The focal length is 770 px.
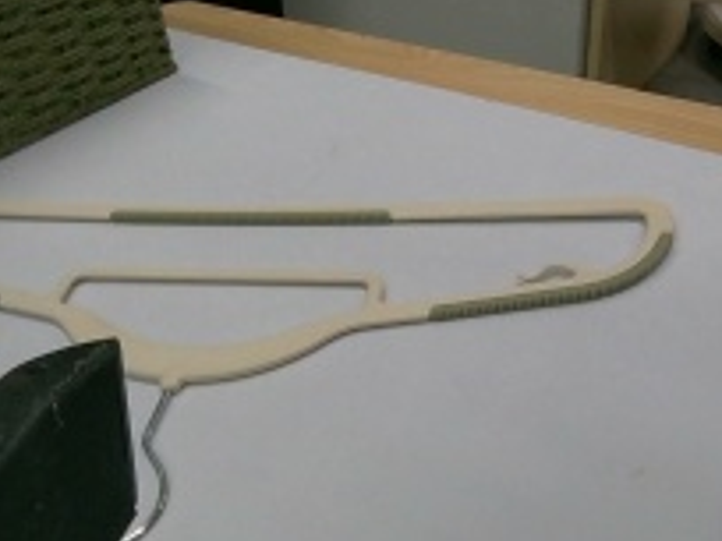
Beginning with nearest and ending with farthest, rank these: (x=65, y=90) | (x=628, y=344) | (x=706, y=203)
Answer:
(x=628, y=344) → (x=706, y=203) → (x=65, y=90)

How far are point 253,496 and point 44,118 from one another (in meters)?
0.332

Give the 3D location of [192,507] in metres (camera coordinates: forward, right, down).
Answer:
(0.262, -0.057, 0.081)

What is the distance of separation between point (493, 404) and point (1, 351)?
0.699ft

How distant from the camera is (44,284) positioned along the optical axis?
0.376m

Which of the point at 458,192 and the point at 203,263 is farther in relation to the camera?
the point at 458,192

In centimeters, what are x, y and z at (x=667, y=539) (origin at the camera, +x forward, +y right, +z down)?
(23.0, 9.6, 8.4)

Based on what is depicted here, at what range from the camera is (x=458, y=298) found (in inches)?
12.94

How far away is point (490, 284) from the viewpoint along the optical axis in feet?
1.113

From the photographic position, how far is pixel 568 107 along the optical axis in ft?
1.654

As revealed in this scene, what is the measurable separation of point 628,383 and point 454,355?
0.068 meters

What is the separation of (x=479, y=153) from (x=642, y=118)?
125mm

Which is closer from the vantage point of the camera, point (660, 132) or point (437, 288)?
point (437, 288)

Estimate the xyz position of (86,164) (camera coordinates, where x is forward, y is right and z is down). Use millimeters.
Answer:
(470, -161, -62)

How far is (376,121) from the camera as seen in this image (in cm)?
47.3

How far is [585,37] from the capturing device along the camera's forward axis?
1503 millimetres

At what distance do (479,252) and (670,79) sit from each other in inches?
65.30

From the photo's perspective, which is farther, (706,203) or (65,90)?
(65,90)

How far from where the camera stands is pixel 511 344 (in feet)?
1.012

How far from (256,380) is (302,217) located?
0.363 feet

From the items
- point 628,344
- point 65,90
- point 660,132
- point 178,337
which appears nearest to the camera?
point 628,344

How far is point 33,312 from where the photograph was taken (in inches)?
13.95

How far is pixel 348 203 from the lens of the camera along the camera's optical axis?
1.325 ft
